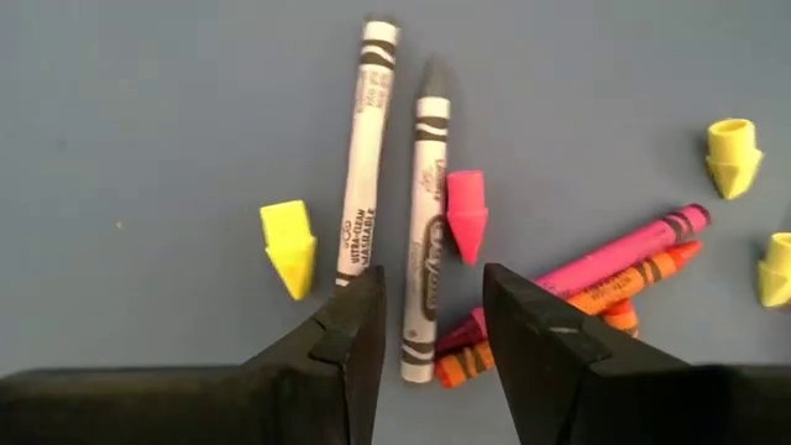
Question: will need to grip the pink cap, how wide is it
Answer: 1.1 cm or so.

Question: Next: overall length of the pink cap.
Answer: It comes to about 2.6 cm.

